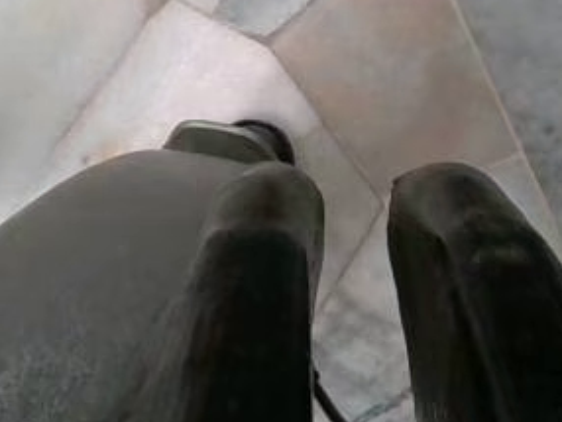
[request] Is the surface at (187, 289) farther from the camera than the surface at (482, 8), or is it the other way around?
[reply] That's the surface at (482, 8).
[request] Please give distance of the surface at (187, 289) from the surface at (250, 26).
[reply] About 56.4 cm, straight-line.
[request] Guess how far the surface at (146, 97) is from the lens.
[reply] I'd estimate 62.8 cm.
